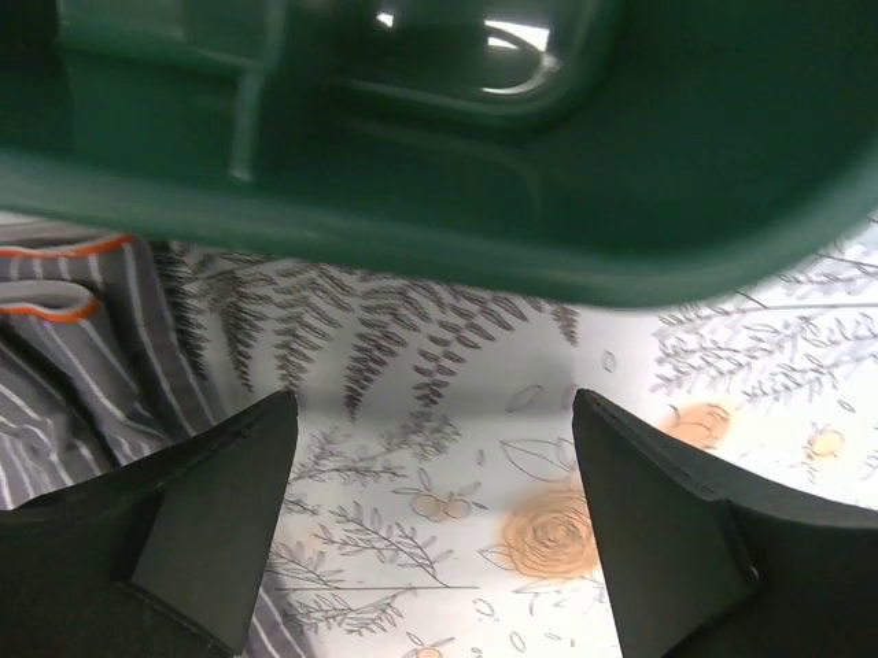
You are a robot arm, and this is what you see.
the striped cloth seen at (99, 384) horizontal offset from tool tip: left by 7.5 centimeters
